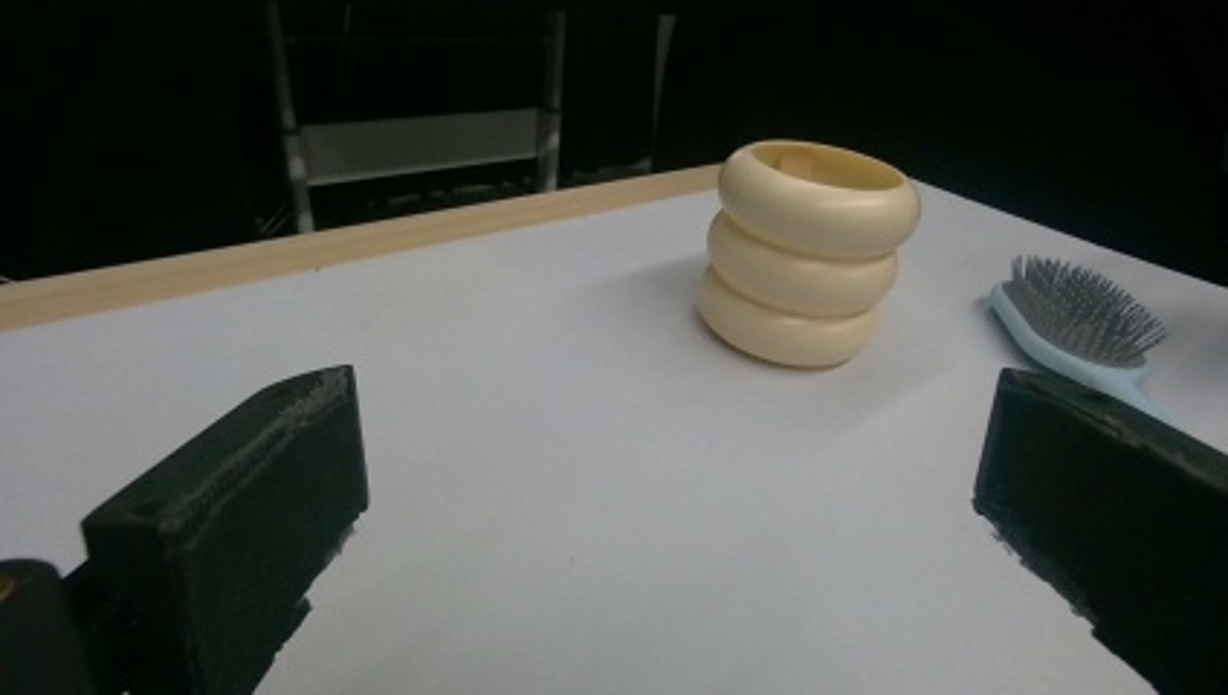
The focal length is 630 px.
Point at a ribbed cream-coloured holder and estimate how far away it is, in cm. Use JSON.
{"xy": [815, 218], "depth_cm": 29.1}
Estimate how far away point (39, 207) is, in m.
1.172
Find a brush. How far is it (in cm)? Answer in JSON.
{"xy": [1081, 325], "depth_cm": 37.2}
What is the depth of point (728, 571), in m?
0.229
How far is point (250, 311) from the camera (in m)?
0.331
